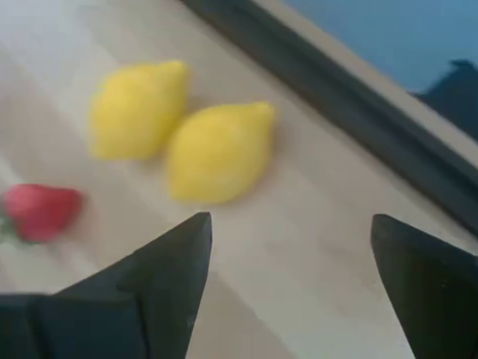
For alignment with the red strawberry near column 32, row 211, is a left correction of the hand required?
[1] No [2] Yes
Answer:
2
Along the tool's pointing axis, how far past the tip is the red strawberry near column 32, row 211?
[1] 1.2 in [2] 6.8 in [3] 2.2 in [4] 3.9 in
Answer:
3
